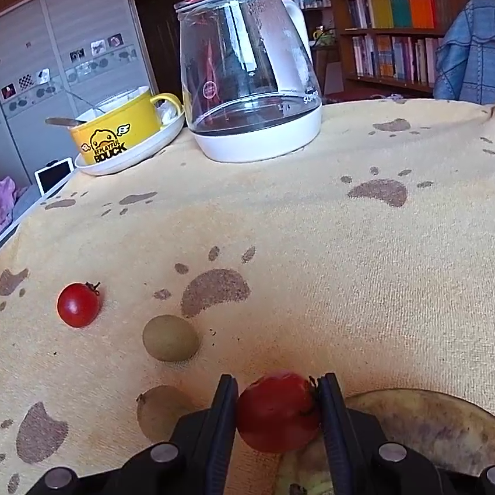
Q1. The small greenish-brown fruit @ (169,339): how wide?
A) 0.029 metres
B) 0.046 metres
A1. A)

Q2. Depth estimate for the tomato @ (276,412), please.
A) 0.192 metres
B) 0.604 metres
C) 0.340 metres
D) 0.108 metres
A2. D)

Q3. Straight-line distance, the tomato @ (276,412) to the small greenish-brown fruit @ (169,339)?
A) 0.049 metres
B) 0.028 metres
C) 0.146 metres
D) 0.084 metres
A3. D)

